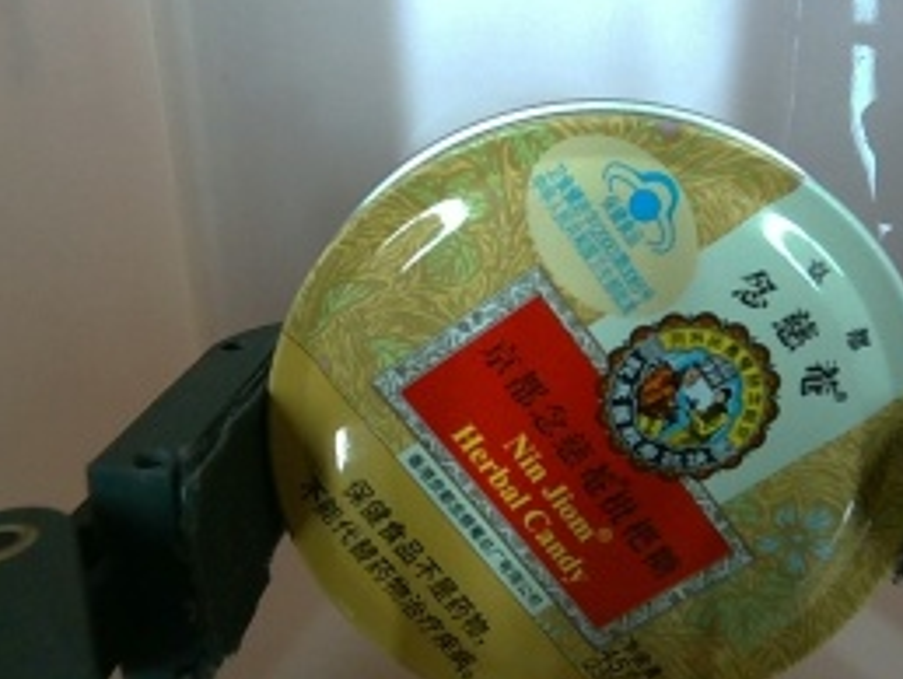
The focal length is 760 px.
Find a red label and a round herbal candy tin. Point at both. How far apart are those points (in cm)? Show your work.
Red label: pixel (617, 530), depth ≈ 7.1 cm
Round herbal candy tin: pixel (600, 383), depth ≈ 6.8 cm
Gap in the image plane ≈ 1.4 cm
Depth gap = 7.1 - 6.8 = 0.3 cm
Total distance = sqrt(gap in the image plane^2 + depth gap^2) = sqrt(1.4^2 + 0.3^2) = 1.4 cm
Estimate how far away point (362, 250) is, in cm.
6.8
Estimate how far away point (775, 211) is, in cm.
6.5
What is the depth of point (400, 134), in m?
0.130
